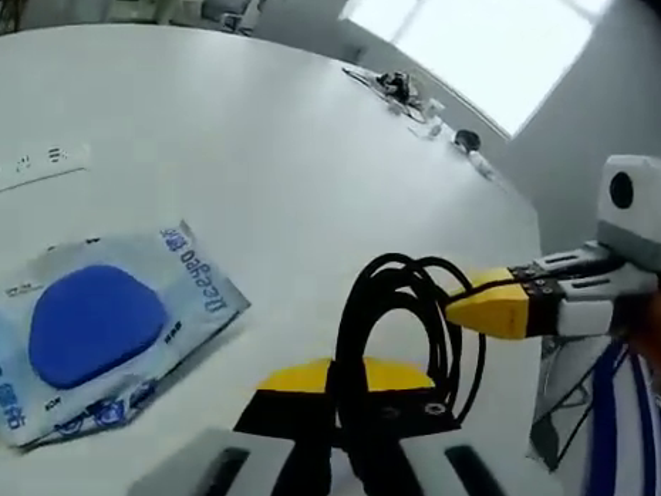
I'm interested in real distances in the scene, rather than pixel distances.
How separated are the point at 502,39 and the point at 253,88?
1.91 meters

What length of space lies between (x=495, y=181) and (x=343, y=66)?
84.5 cm

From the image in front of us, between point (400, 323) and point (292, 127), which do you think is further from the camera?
point (292, 127)

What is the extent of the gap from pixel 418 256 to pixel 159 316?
0.35 metres

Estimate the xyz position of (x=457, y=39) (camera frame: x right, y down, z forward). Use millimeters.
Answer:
(879, -1462, 1591)

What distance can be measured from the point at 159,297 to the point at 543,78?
220.4cm

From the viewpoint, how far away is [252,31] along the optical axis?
2341mm

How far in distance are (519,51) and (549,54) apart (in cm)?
21.8

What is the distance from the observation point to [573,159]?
1.38 meters

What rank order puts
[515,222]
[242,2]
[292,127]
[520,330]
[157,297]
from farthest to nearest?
1. [242,2]
2. [515,222]
3. [292,127]
4. [157,297]
5. [520,330]

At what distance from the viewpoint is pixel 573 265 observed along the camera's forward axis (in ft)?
0.48

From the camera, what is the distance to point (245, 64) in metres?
0.60

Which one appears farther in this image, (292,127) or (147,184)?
(292,127)

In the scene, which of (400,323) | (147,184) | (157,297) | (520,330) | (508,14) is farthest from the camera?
(508,14)

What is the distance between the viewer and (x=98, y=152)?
24.5 centimetres

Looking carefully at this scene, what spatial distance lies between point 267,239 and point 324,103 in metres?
0.51

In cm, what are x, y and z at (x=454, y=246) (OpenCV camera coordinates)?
(21.9, 0.0, 50.1)

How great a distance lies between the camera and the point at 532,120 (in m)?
1.48

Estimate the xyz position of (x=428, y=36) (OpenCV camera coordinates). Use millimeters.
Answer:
(702, -1539, 1700)

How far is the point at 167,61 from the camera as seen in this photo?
1.450ft

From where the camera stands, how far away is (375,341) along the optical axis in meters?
0.28

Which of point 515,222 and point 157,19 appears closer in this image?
point 515,222

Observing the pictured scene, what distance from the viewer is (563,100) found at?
1.29 m
